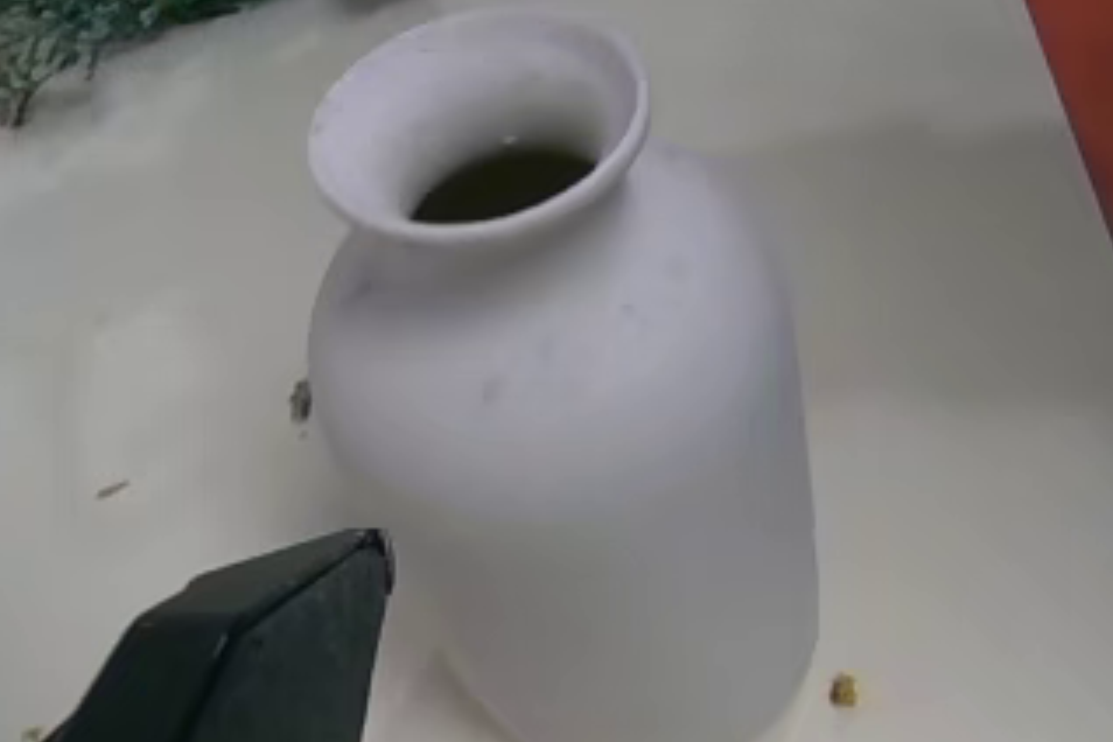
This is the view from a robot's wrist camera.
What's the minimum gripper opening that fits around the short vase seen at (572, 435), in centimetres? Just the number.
7.1
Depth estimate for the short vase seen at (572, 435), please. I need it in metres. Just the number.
0.191
